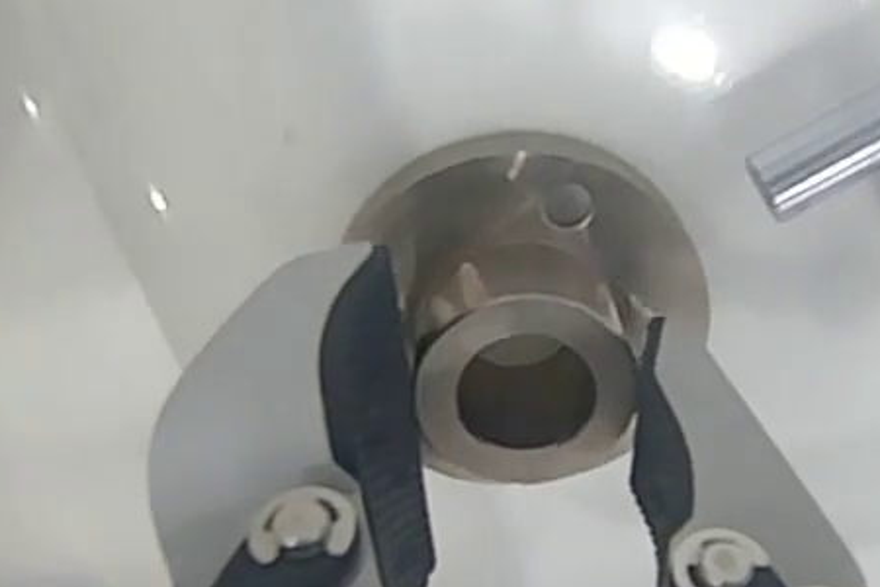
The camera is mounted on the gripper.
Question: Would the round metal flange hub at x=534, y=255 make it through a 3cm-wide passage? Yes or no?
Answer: no

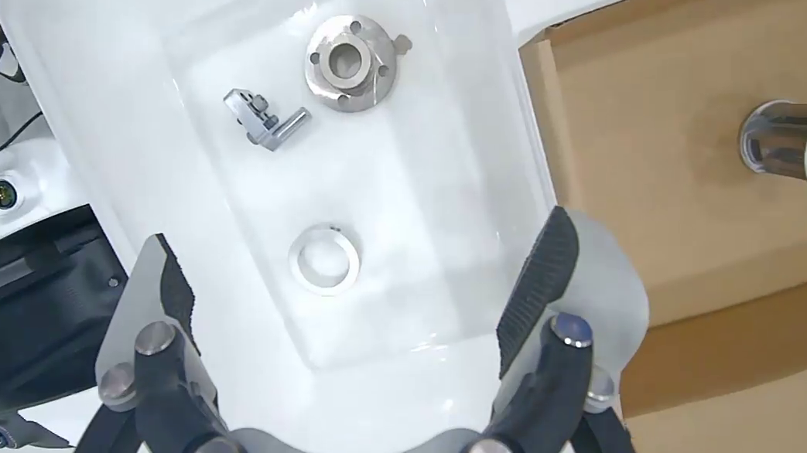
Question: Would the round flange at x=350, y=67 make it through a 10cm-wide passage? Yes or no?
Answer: yes

